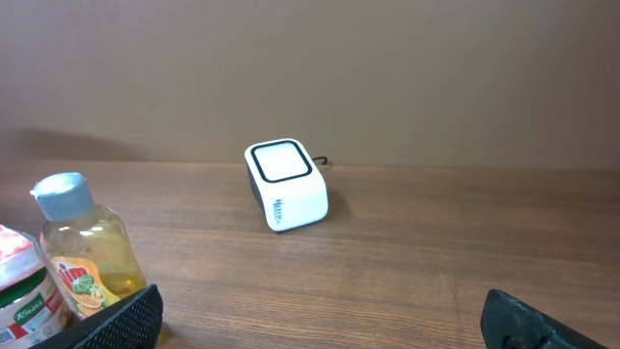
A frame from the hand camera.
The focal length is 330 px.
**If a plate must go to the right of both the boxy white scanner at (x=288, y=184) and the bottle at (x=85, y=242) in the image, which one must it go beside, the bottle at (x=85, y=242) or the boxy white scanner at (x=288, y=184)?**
the boxy white scanner

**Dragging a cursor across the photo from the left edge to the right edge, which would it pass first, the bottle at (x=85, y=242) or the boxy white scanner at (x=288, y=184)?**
the bottle

